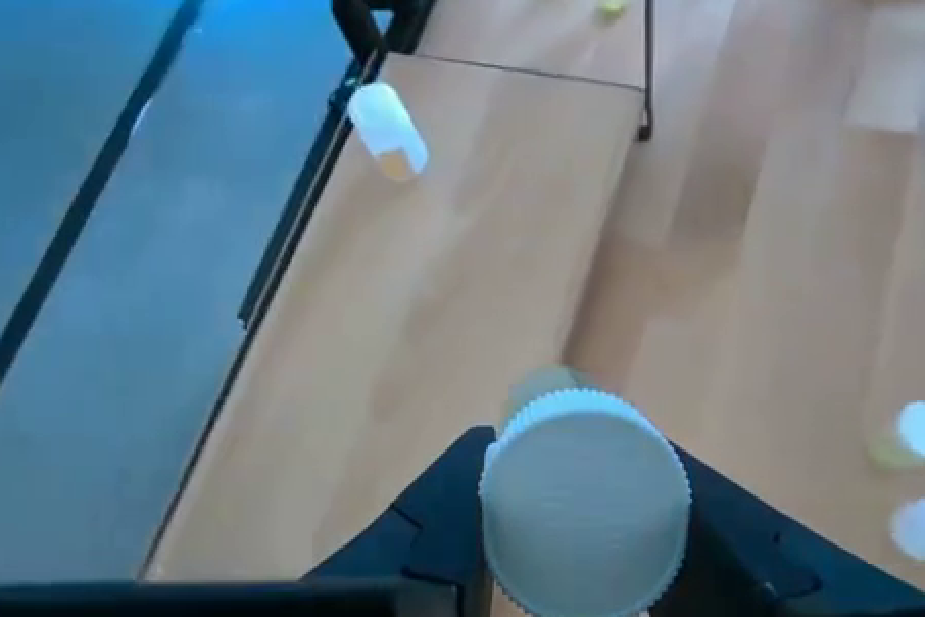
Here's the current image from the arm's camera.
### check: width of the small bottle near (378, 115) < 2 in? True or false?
True

